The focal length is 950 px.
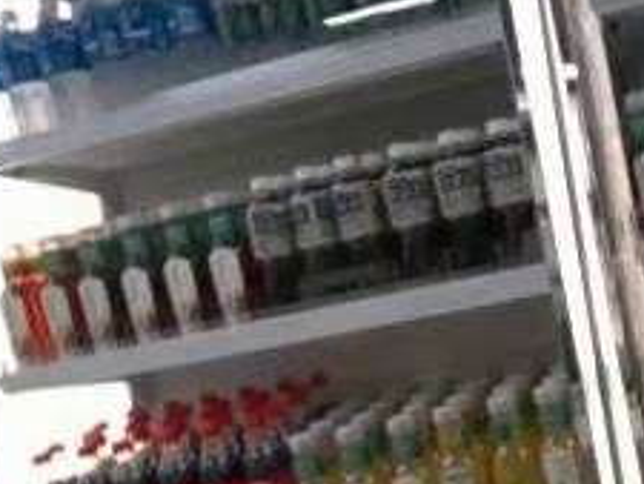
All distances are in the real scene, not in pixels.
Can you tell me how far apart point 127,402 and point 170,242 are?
521 mm

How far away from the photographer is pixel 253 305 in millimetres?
1420

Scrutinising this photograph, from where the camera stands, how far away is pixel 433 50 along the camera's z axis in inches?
50.27

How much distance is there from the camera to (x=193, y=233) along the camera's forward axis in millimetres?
1451

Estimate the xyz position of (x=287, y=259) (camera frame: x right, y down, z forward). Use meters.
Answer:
(-0.042, 0.026, 1.394)

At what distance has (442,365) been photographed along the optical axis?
156.9 cm

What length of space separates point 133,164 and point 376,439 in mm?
728

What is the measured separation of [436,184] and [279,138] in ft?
1.46

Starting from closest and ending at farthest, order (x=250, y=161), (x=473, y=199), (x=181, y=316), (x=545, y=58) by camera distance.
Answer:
(x=545, y=58) < (x=473, y=199) < (x=181, y=316) < (x=250, y=161)

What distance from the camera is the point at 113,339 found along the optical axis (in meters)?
1.51

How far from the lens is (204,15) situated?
4.848 feet

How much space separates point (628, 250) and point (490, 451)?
33.4cm

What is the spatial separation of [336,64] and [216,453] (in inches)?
22.33

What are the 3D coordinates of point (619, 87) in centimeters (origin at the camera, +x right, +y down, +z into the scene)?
(45.5, -24.1, 142.8)

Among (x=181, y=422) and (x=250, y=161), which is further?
(x=250, y=161)

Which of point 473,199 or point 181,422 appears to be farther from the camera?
point 181,422

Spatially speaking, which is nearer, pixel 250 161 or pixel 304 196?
pixel 304 196

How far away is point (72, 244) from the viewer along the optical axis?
1.54 metres

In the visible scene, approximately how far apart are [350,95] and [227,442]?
53.7cm

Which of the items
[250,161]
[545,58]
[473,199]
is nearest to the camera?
[545,58]

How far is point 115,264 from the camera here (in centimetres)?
151.2

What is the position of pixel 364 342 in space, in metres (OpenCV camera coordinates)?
(0.075, 0.168, 1.620)

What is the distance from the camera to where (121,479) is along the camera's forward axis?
57.36 inches
